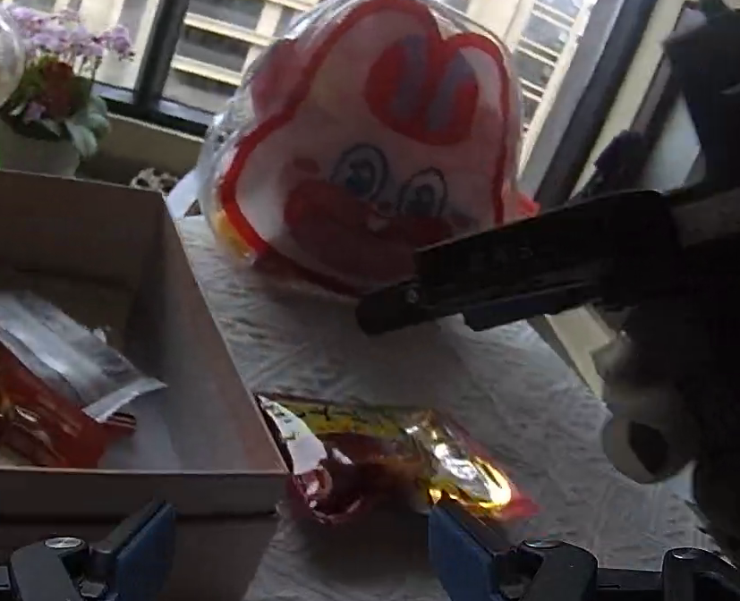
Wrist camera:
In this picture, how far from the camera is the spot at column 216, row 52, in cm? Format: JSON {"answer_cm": 189.3}
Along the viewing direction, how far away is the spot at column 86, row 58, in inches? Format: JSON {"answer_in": 60.2}
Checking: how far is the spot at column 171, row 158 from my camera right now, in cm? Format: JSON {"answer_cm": 190.3}
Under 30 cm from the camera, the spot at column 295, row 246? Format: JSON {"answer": false}
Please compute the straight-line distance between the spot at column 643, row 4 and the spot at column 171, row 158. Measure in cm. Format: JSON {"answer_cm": 154.9}
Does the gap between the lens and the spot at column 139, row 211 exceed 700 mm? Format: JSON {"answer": false}
